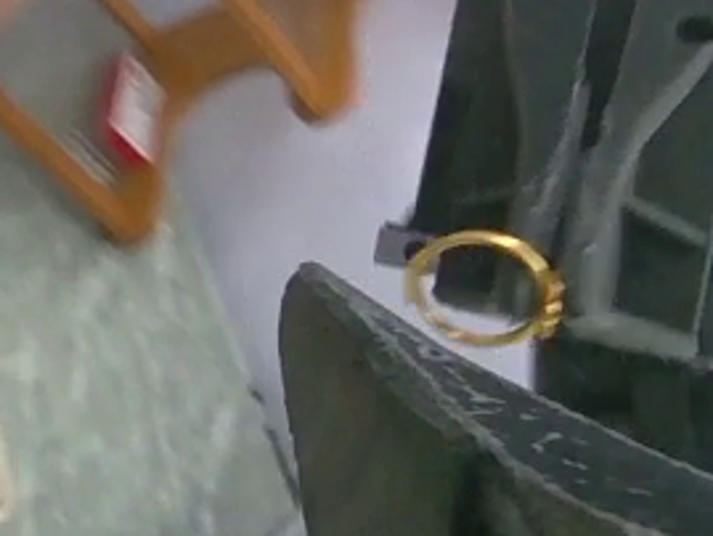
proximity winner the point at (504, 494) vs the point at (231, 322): the point at (504, 494)
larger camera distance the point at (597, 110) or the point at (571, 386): the point at (571, 386)
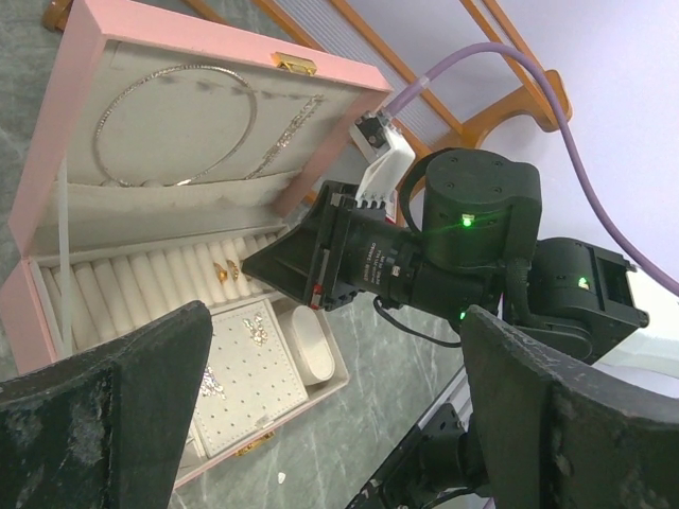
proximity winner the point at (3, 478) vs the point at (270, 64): the point at (3, 478)
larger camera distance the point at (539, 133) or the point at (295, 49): the point at (539, 133)
